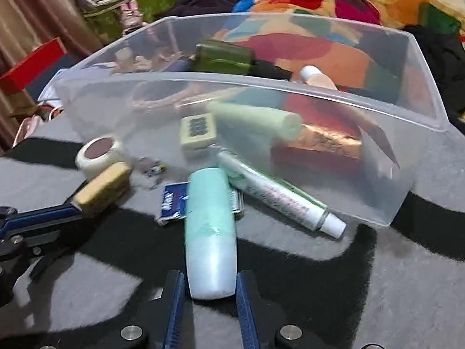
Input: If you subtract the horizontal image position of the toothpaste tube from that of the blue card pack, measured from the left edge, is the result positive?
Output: No
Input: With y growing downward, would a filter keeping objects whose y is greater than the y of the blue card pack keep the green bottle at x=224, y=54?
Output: No
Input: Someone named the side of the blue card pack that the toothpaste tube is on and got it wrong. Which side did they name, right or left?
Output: Left
